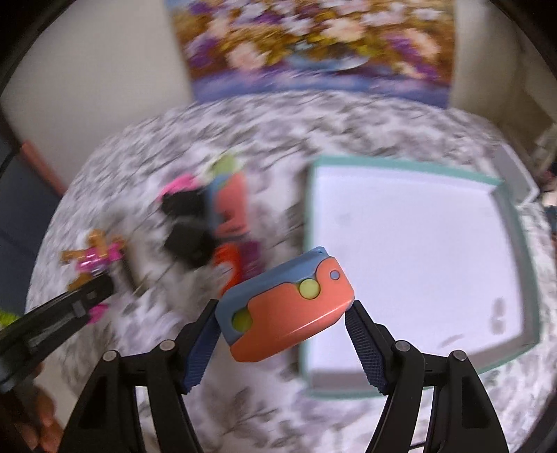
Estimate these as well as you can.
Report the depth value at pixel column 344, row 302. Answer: Maybe 4.0 inches.
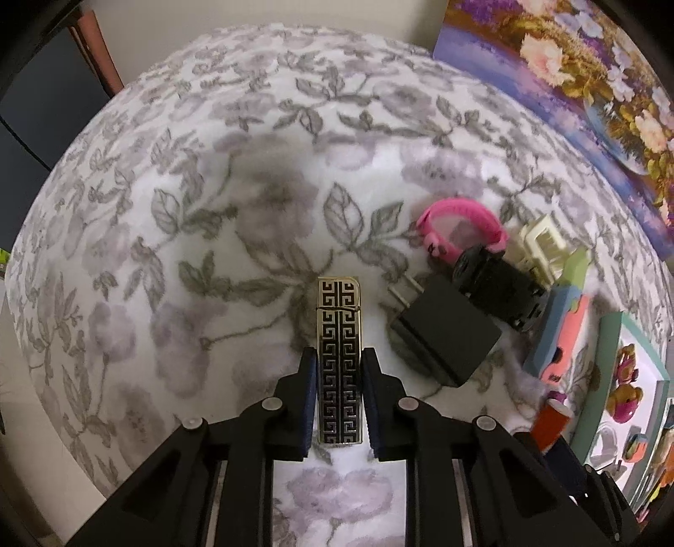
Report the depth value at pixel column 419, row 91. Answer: Maybe 8.5 inches.
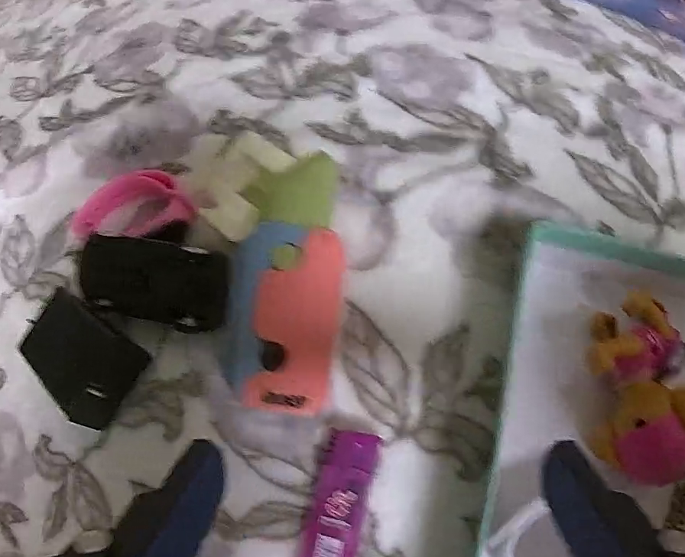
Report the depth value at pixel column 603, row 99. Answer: Maybe 9.8 inches.
